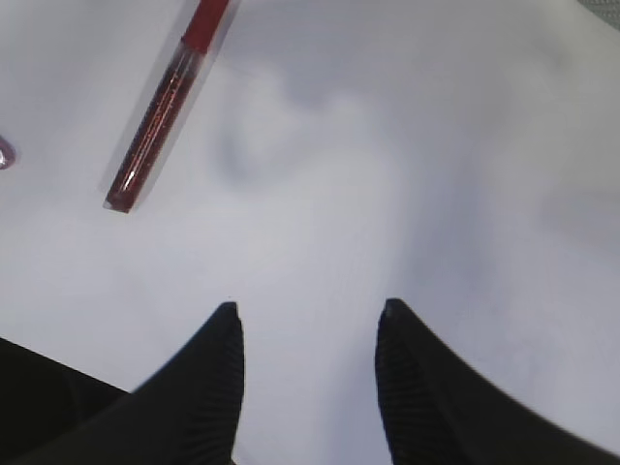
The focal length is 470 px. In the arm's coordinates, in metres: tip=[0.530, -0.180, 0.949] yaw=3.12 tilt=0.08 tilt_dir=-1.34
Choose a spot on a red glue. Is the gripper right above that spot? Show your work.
Red glue: pixel (163, 116)
Going straight down, the gripper lands at: (307, 165)
Gap right in the image ≈ -0.075 m
Gap up in the image ≈ 0.028 m
Image right, in the arm's axes = (cos(yaw), sin(yaw)) = (cos(3.12), sin(3.12)) = (-1.000, 0.022)
Image up, in the arm's axes = (-sin(yaw), cos(yaw)) = (-0.022, -1.000)
Move = gap right · image right + gap up · image up = -0.075 · (-1.000, 0.022) + 0.028 · (-0.022, -1.000) = (0.074, -0.030) m
Target = tip + move = (0.530, -0.180) + (0.074, -0.030) = (0.604, -0.210) m
Length of the move = √(0.074² + (-0.030)²) = 0.080 m
Lined up (within 0.02 m)? 0.080 ≥ 0.02, so no
